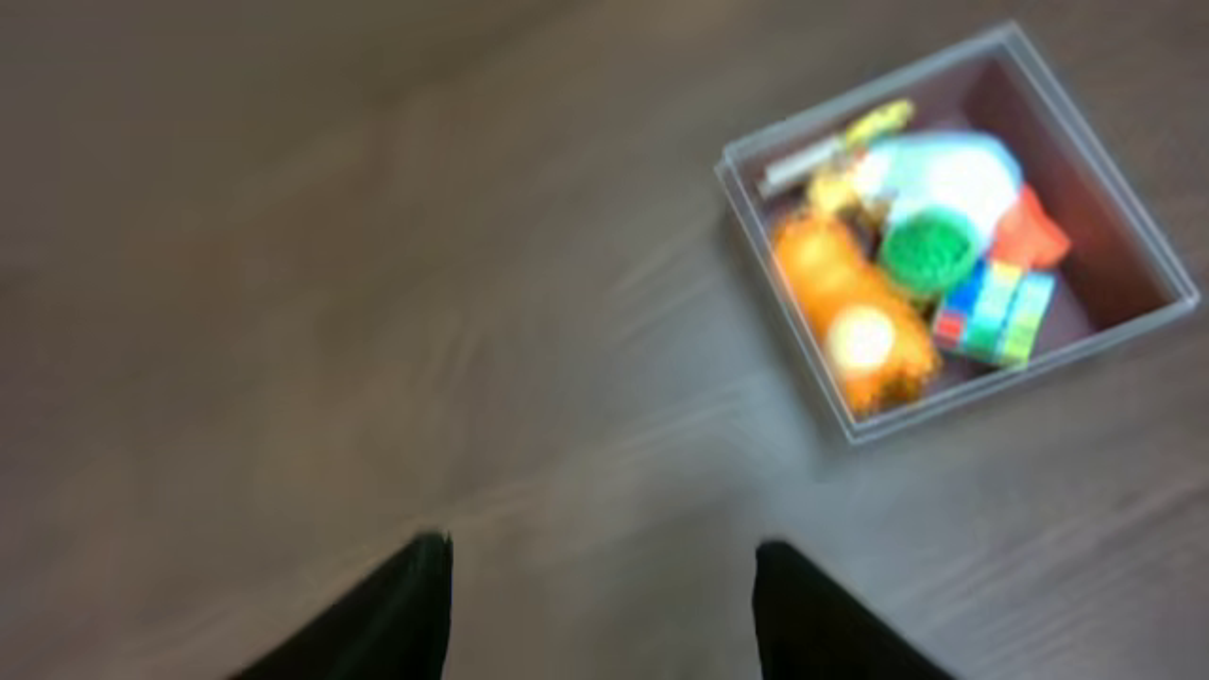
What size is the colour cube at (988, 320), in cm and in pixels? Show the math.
Physical size ≈ 6.2 cm
Edge pixels: (978, 357), (1006, 263)
Size in the image = √((1006 - 978)² + (357 - 263)²) = 98 px
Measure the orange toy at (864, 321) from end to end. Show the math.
Physical size ≈ 13.6 cm
Edge pixels: (810, 216), (904, 399)
Size in the image = √((904 - 810)² + (399 - 216)²) = 206 px
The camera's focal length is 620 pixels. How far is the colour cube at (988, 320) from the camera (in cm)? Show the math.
Distance from the camera = focal length × physical size / size in the image = 620 × 6.2 / 98 = 39.2 cm
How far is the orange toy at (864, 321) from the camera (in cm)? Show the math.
Distance from the camera = focal length × physical size / size in the image = 620 × 13.6 / 206 = 40.9 cm
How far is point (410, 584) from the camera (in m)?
0.07
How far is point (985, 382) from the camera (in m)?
0.39
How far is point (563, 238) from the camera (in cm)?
51.2
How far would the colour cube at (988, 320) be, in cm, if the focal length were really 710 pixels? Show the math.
Distance from the camera = focal length × physical size / size in the image = 710 × 6.2 / 98 = 44.9 cm
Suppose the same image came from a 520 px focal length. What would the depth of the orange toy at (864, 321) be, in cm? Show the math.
Distance from the camera = focal length × physical size / size in the image = 520 × 13.6 / 206 = 34.3 cm
